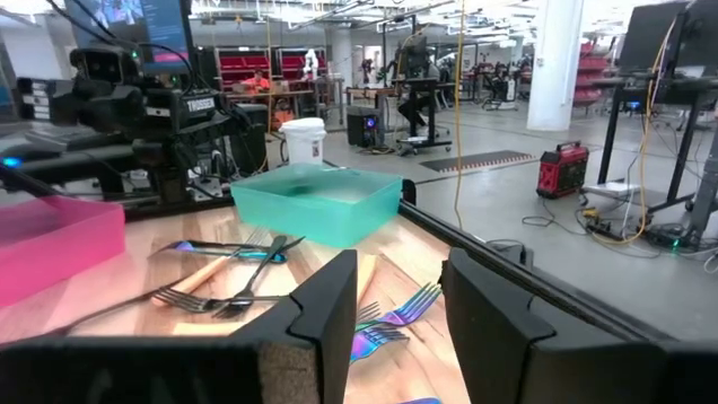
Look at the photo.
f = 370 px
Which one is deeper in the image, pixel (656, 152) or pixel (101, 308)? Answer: pixel (656, 152)
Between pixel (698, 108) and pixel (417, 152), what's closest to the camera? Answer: pixel (698, 108)
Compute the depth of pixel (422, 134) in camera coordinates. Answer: ~576 cm
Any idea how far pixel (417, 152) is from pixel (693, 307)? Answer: ~378 cm
